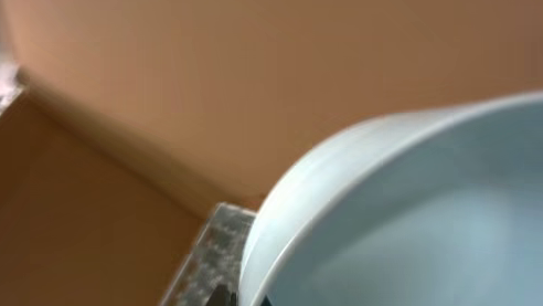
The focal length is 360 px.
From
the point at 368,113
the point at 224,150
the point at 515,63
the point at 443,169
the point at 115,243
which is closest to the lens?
the point at 443,169

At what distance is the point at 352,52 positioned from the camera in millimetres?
401

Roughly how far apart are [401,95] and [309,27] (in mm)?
131

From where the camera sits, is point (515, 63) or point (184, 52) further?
point (184, 52)

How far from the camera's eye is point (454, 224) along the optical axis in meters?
0.134

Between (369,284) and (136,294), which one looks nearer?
(369,284)

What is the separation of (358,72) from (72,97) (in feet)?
2.667

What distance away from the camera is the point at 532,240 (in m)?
0.129

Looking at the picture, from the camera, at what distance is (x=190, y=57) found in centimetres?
55.6

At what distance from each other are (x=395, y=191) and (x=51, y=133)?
1.065 metres

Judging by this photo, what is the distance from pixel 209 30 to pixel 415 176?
1.365ft

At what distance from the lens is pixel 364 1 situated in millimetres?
341

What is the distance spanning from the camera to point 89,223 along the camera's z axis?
96.8cm

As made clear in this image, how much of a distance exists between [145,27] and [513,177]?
0.530 metres

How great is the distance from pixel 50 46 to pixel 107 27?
25.3cm

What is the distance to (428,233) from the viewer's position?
0.444ft

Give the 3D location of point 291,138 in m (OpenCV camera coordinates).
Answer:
(0.034, -0.024, 0.630)

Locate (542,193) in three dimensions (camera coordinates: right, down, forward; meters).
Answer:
(0.087, 0.013, 0.123)

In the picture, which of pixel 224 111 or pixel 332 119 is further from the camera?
pixel 224 111

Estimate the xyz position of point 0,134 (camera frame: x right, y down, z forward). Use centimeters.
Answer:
(-72.8, -5.2, 89.5)

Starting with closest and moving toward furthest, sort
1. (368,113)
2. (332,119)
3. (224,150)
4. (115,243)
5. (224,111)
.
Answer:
(368,113) → (332,119) → (224,111) → (224,150) → (115,243)

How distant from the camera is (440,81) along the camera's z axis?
0.383 m

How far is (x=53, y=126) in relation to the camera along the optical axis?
0.964 metres
